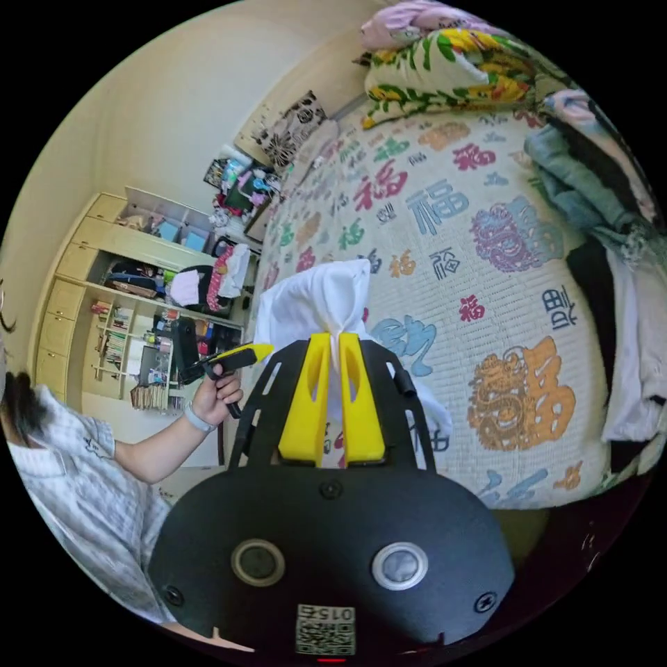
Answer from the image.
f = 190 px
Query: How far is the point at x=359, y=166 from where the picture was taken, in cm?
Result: Approximately 54.0 cm
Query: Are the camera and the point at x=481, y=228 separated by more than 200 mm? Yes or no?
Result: Yes
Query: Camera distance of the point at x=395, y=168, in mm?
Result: Approximately 418 mm
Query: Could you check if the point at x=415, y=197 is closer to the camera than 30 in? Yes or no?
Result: Yes
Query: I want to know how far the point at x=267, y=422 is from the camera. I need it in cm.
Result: Approximately 6.7 cm
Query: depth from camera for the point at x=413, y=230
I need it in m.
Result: Approximately 0.355 m
